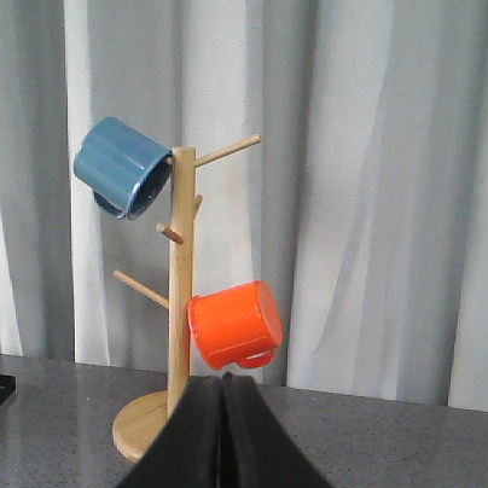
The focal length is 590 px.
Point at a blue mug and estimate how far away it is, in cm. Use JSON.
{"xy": [121, 163], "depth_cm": 52.0}
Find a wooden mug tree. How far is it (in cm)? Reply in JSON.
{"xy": [143, 417], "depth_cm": 62.0}
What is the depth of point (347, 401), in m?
0.687
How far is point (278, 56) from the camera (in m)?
0.619
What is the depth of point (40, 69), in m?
0.681
